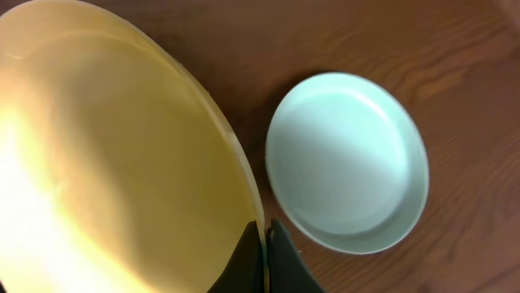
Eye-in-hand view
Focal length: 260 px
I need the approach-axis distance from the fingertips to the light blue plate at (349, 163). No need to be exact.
Still 0.18 meters.
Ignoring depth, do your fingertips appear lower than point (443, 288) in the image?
No.
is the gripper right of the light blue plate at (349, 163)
No.
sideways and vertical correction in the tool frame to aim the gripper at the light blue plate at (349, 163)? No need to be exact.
It's 0.10 meters to the right and 0.07 meters down.
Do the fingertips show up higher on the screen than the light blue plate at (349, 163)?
No.
